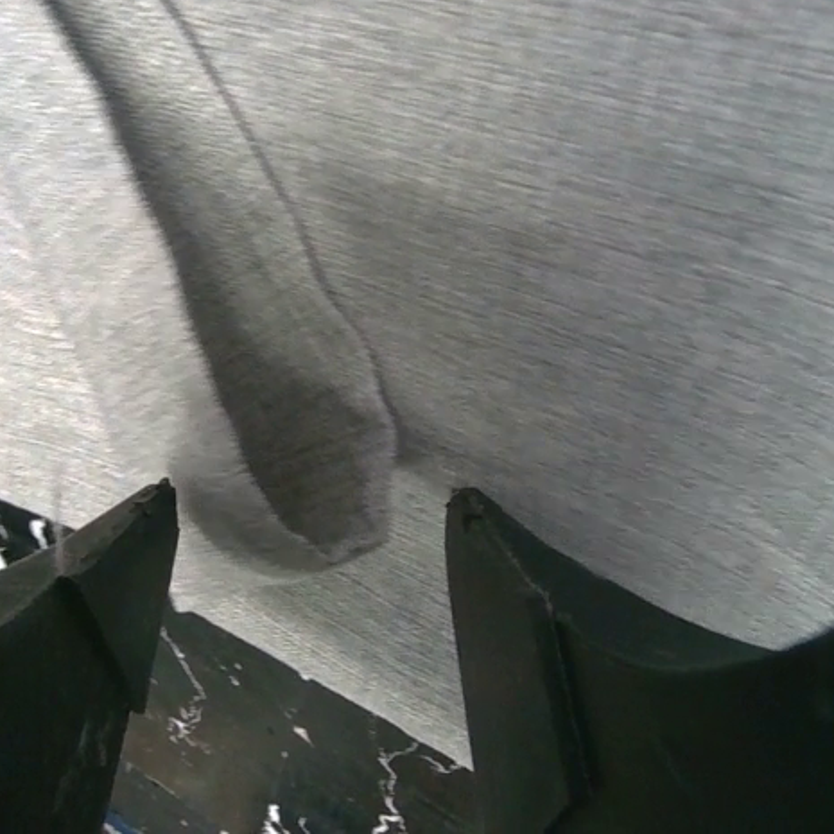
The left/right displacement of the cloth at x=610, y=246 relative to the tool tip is 4.7 cm to the right.
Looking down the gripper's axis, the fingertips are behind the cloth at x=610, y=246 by 0.9 cm.
